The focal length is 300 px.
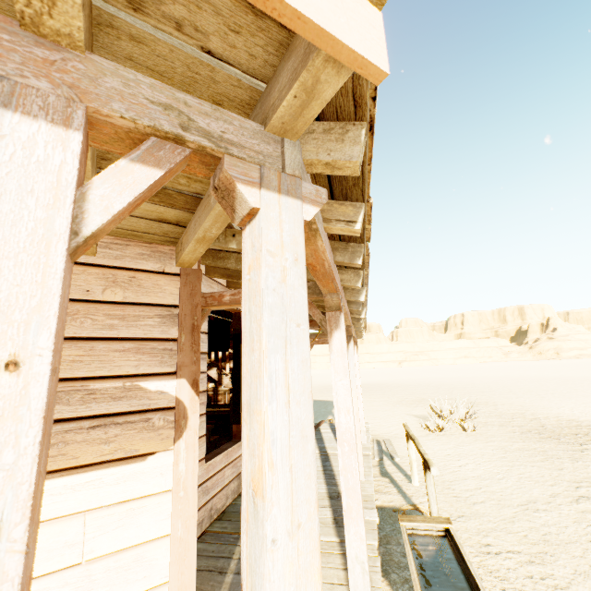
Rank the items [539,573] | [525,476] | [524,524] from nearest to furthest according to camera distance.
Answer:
[539,573] < [524,524] < [525,476]

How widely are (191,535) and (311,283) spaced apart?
7.55 ft

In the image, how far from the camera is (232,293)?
3.33 meters

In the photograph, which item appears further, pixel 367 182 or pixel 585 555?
pixel 585 555

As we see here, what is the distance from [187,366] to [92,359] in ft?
2.07

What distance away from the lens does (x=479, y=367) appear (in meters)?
62.5

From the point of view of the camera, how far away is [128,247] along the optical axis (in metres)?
2.31

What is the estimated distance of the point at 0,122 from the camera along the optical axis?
68cm

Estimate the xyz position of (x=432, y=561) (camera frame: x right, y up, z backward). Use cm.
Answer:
(155, -302, -335)

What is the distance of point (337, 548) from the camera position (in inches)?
125

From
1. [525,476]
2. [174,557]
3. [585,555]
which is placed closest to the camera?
[174,557]

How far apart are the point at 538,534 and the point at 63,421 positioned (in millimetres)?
5715

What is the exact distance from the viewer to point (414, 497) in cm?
522

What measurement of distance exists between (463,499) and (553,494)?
61.0 inches

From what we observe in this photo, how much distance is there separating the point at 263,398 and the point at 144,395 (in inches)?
66.1

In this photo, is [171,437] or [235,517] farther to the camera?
[235,517]

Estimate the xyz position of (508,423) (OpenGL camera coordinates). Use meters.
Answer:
(7.56, -4.54, -10.49)

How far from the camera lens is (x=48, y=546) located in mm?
1725

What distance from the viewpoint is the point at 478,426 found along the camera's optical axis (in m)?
10.3

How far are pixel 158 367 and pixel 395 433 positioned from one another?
31.8 ft

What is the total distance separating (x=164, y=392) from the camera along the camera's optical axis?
2.22 meters

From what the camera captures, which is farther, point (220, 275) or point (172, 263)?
point (220, 275)

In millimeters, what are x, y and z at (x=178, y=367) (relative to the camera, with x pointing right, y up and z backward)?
(-904, -561, -2287)
